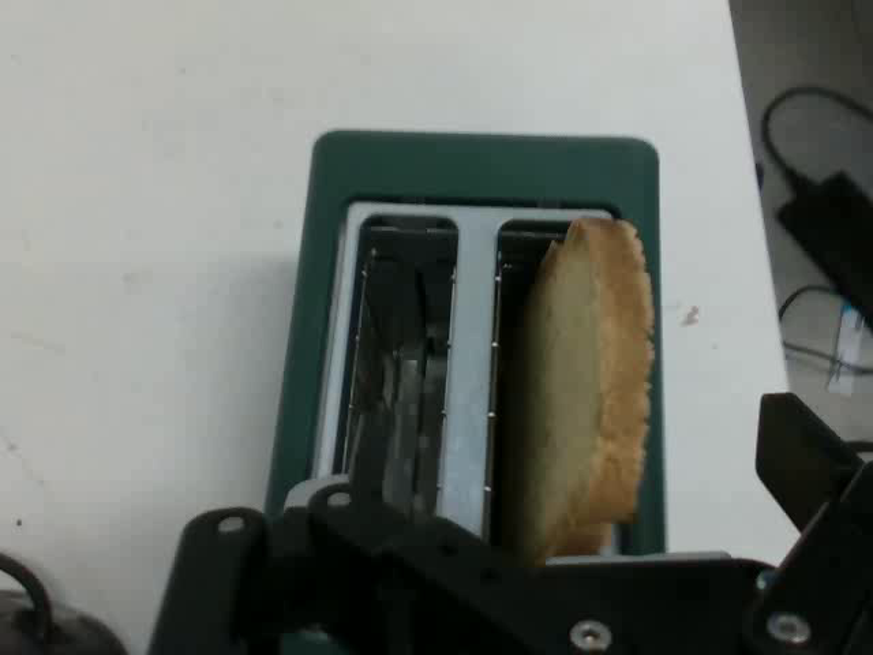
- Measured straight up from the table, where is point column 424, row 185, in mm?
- 161 millimeters
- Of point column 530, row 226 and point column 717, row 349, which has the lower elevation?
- point column 717, row 349
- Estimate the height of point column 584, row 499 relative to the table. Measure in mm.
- 192 millimeters
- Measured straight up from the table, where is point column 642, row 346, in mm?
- 208 millimeters
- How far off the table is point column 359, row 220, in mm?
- 159 millimeters
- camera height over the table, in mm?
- 413 millimeters
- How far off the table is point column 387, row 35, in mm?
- 0 millimeters
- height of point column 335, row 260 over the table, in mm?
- 156 millimeters
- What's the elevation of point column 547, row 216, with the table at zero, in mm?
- 162 millimeters
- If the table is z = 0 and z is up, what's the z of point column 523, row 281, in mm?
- 119 millimeters
